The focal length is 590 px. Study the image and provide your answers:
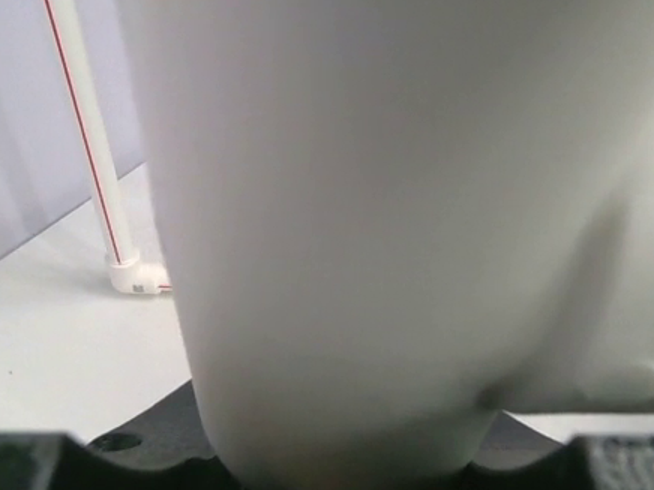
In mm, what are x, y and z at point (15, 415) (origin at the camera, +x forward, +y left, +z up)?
(512, 274, -150)

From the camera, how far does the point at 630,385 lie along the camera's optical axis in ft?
0.198

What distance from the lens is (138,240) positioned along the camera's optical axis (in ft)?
2.216

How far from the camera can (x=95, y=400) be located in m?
0.529

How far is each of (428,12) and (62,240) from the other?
71.2cm

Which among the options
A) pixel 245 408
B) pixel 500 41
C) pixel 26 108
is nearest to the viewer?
pixel 500 41

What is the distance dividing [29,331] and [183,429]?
1.879 ft

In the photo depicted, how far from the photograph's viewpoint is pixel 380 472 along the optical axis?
0.231ft

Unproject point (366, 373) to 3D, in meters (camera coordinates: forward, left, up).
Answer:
(0.061, -0.004, -0.014)

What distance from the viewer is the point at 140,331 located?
590 mm

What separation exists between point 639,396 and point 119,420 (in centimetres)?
52.4

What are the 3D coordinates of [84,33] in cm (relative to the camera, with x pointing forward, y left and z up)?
(64.1, 26.1, 22.8)

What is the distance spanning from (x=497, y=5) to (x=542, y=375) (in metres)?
0.038

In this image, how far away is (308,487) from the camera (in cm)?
7.3

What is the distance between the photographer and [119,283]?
61.6 centimetres

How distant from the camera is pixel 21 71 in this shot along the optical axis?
59.5cm

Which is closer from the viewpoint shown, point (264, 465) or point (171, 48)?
point (171, 48)

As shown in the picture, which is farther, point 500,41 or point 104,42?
point 104,42

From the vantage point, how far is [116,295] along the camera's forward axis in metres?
0.624

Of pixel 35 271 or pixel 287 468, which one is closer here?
pixel 287 468

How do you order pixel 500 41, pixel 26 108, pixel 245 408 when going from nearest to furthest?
pixel 500 41, pixel 245 408, pixel 26 108

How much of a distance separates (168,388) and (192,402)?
481mm

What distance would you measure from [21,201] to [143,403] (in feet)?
0.954
